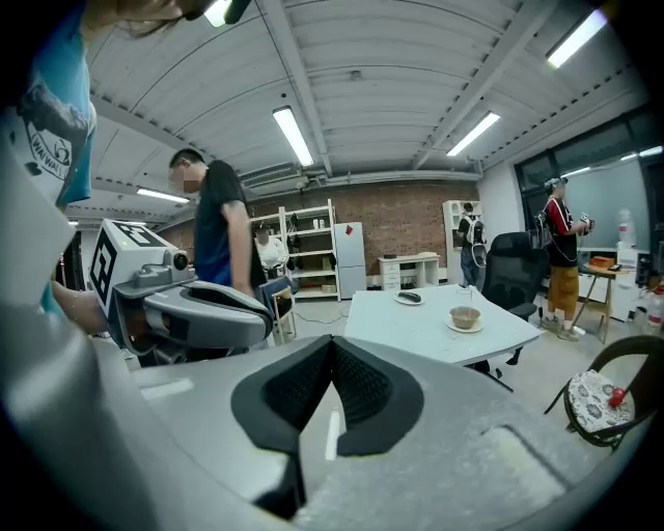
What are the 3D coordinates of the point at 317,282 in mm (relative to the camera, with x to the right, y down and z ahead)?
(-314, 542, 3514)

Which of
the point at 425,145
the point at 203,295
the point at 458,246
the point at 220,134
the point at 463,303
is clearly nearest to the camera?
the point at 203,295

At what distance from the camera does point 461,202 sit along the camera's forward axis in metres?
2.871

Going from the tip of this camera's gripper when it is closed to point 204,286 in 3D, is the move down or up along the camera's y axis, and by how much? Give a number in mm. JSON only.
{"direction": "up", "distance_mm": 23}

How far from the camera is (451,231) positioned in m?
2.967

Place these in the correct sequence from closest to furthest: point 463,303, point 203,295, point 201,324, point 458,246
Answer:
point 201,324, point 203,295, point 463,303, point 458,246

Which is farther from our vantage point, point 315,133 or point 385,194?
point 385,194

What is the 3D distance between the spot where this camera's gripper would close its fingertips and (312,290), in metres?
3.272

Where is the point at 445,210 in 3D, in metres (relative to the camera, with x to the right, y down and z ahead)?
(2.637, -1.131, 3.087)

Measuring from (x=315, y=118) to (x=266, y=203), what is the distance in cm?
261.1

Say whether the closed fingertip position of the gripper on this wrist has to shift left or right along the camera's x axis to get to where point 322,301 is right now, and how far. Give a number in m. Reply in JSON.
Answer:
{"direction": "left", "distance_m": 0.190}

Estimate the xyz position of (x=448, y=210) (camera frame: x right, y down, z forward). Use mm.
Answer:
(2636, -1100, 2978)

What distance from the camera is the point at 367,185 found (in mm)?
3370

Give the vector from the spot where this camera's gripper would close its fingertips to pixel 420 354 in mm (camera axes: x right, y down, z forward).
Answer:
(268, 228, 277)

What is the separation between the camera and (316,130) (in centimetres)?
175.0

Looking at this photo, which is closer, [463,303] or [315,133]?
[463,303]

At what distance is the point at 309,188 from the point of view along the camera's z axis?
11.184 feet

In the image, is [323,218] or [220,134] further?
[323,218]

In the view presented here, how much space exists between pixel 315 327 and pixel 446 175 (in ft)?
13.237

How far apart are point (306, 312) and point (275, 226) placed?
81.72 inches

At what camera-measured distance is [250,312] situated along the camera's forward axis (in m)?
0.121

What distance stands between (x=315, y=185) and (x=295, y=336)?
10.075ft

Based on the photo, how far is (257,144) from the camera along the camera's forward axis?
2079 mm

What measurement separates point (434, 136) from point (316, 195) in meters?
2.657

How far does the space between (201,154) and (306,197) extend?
2.309 meters

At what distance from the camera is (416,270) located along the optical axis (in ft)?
10.410

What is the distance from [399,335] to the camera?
503mm
